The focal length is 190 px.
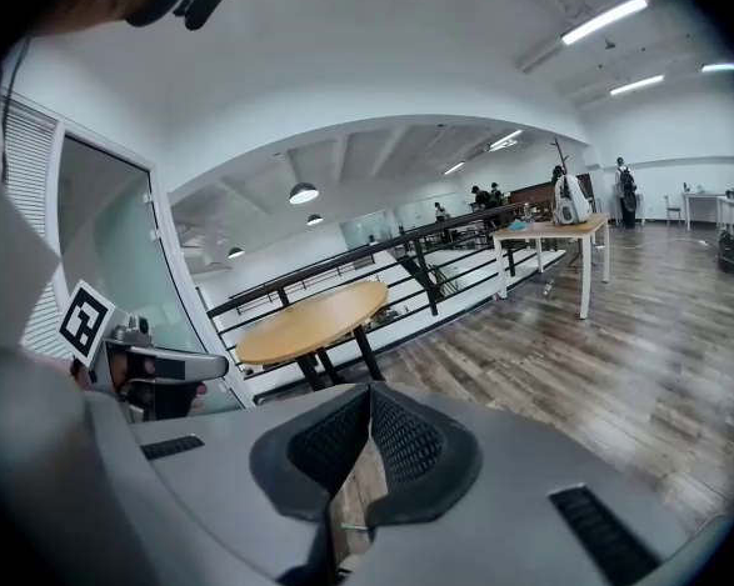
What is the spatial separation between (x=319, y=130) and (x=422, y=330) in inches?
84.39

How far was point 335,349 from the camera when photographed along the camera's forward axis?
1974mm

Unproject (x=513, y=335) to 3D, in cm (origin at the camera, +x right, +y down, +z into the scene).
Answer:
(119.4, 35.7, 129.9)

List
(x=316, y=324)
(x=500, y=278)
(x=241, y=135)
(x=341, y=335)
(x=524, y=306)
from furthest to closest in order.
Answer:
(x=500, y=278) → (x=524, y=306) → (x=241, y=135) → (x=316, y=324) → (x=341, y=335)

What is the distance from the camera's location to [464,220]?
5.962 feet

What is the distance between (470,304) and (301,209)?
21.725 feet

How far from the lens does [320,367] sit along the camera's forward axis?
176.5cm

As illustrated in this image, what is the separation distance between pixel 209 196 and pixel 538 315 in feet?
21.24

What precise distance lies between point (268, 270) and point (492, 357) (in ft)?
24.47

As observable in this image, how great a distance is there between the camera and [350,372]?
1.65 meters

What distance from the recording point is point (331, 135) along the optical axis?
1.51 m

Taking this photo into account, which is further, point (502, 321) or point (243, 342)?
point (502, 321)

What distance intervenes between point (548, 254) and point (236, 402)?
179.47 inches

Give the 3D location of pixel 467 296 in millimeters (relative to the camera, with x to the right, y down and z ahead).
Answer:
(1173, 48, 2062)

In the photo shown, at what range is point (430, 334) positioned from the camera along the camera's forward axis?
1803mm

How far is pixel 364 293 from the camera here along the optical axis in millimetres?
1165

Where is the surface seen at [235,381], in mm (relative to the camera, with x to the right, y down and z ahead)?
(-1189, 807, 1444)

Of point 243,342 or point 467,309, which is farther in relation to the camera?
point 467,309

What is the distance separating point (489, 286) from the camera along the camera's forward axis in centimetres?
207.6

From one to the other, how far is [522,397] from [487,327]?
81.0 centimetres

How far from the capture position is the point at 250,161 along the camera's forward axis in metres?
1.42

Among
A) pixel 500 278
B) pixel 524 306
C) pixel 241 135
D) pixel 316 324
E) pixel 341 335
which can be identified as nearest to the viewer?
pixel 341 335

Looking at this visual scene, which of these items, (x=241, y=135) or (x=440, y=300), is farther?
(x=440, y=300)
